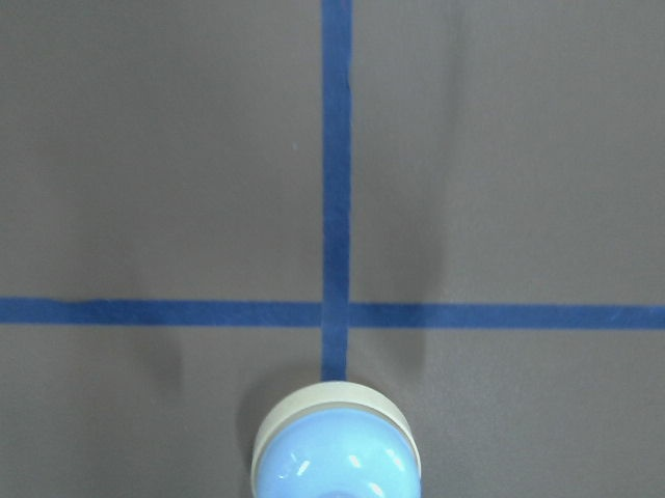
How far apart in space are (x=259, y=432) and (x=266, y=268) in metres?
0.06

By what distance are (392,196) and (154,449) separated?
132 millimetres

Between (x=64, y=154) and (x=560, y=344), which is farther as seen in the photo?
(x=560, y=344)

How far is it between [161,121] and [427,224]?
0.10 metres

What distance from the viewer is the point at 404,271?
0.577ft

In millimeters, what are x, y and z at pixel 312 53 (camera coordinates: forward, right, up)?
(158, -7, 65)

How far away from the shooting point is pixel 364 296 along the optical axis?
0.18 meters

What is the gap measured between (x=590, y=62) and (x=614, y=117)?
0.069 feet

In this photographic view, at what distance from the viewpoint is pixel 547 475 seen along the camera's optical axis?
0.20 metres

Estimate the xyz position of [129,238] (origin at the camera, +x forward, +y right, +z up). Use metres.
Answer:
(0.168, -0.071, 0.005)

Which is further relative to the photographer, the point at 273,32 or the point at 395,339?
the point at 395,339

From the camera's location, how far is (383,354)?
0.18 meters

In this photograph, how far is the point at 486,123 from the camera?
16.6 centimetres

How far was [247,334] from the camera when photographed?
17.8 cm

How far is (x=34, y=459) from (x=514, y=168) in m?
0.21

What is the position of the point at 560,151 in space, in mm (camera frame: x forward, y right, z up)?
(170, 80, 35)

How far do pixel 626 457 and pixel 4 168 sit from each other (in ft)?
0.85

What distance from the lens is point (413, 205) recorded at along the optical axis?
0.561 feet

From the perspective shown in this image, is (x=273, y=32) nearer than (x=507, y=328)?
Yes

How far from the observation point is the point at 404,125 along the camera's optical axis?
16.5 cm

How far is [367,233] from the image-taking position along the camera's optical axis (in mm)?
172
